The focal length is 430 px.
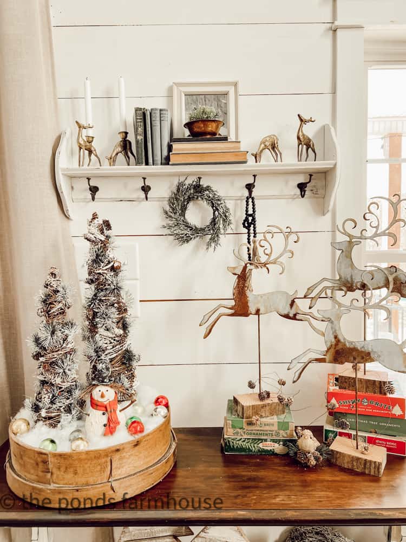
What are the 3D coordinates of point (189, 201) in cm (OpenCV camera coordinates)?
(-5, -23, 144)

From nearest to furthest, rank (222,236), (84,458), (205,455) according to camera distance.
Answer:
(84,458) → (205,455) → (222,236)

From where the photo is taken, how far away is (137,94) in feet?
4.71

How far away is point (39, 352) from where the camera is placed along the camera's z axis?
110 centimetres

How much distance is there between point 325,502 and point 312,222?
850 mm

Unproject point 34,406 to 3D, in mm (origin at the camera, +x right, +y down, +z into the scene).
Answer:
(-427, 342, 1100)

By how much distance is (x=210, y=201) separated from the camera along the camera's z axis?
56.1 inches

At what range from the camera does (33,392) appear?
1.28m

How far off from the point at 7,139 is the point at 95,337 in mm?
651

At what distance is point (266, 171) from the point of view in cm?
138

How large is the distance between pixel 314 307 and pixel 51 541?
1.06 meters

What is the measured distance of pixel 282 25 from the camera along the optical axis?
4.66 feet

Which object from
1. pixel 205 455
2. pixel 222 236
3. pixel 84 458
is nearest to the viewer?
pixel 84 458

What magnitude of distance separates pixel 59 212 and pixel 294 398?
101 centimetres

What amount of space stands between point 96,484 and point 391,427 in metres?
0.81

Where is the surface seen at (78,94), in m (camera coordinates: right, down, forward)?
(-0.41, -0.58, 1.44)

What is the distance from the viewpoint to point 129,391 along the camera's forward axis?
114 cm

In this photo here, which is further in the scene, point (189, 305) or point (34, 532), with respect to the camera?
point (189, 305)

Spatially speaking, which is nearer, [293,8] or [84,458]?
[84,458]

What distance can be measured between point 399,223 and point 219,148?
2.51 ft

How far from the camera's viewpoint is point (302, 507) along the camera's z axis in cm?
100

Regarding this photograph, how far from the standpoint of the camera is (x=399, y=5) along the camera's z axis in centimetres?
140

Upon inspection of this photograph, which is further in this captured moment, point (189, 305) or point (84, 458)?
point (189, 305)
